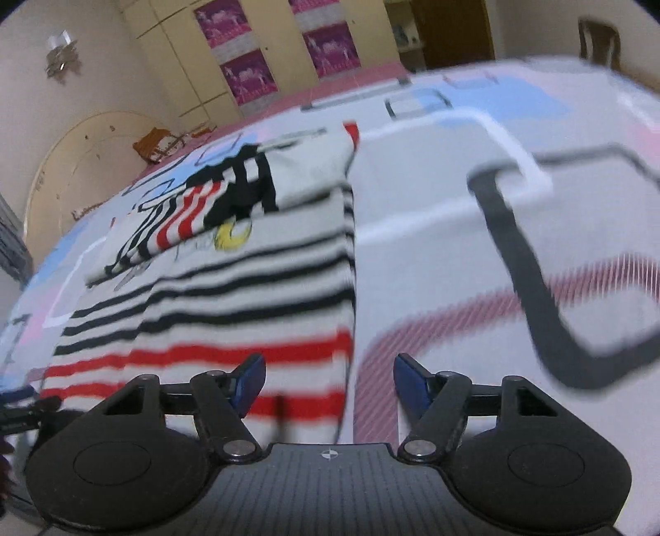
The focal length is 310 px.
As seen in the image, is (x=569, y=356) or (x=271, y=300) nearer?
(x=569, y=356)

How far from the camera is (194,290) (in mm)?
288

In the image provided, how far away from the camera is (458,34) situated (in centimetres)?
225.6

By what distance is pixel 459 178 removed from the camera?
0.283m

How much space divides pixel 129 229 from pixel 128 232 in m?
0.011

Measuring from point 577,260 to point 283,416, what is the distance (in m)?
0.237

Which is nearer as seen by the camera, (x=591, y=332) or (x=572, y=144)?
(x=591, y=332)

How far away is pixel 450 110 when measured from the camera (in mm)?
409

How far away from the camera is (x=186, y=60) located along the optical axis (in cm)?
202.0

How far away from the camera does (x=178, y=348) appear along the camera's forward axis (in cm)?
23.9

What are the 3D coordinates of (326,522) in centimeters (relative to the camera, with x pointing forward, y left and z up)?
(3.8, 0.1, -3.8)

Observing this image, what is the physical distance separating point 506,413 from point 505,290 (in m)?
0.147

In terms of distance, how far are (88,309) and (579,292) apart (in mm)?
574

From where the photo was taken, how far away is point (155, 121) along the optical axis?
2065 millimetres

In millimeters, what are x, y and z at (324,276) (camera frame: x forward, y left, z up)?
(245, 6, 7)

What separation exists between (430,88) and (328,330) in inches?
22.23

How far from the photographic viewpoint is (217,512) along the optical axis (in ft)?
0.125

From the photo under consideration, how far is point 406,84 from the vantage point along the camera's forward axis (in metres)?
0.566

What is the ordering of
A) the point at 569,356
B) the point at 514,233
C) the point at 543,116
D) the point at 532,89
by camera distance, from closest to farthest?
the point at 569,356
the point at 514,233
the point at 543,116
the point at 532,89

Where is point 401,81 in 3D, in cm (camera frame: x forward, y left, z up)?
(59.8, -16.5, 47.7)

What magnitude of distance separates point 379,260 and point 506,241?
105 millimetres

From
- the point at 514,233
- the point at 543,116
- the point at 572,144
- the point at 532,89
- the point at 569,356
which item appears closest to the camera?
the point at 569,356

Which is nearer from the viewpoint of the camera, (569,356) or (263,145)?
(569,356)
